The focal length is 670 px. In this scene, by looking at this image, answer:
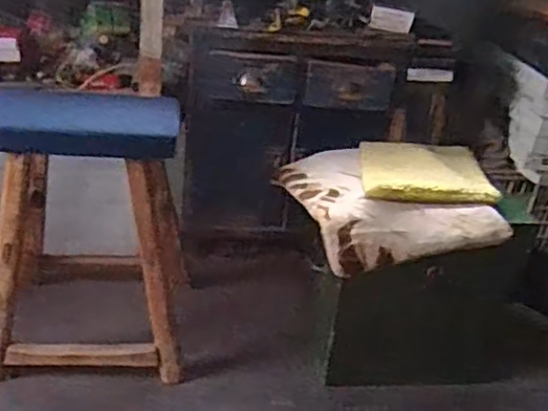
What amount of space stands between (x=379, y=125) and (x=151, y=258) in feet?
1.949

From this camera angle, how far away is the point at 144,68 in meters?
1.326

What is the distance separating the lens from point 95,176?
131.1cm

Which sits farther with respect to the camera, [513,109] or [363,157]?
[513,109]

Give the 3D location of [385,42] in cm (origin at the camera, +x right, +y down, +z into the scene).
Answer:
(22.6, -33.2, 138.4)

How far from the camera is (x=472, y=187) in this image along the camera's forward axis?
3.707 ft

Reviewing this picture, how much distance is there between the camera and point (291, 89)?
1383 mm

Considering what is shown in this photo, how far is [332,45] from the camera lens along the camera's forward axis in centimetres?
136.7

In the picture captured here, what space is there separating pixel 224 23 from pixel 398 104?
1.329ft

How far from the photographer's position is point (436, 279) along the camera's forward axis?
3.954 ft

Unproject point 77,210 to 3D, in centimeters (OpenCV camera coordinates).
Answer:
(-38.9, 0.9, 131.4)

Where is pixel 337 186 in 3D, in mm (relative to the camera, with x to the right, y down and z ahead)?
(108, -33, 1148)

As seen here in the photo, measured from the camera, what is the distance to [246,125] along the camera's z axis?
4.660 ft

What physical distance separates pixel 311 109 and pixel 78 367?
2.254 ft

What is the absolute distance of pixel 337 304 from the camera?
4.010 feet

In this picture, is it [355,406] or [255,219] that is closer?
[355,406]

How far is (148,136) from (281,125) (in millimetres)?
404

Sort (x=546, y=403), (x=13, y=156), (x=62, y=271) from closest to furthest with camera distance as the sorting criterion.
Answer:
(x=13, y=156) → (x=546, y=403) → (x=62, y=271)

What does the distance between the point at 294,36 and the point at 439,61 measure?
31.0cm

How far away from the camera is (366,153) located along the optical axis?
126.7 cm

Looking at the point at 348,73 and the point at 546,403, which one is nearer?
the point at 546,403

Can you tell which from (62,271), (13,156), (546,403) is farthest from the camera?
(62,271)

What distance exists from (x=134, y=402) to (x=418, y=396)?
50.0cm
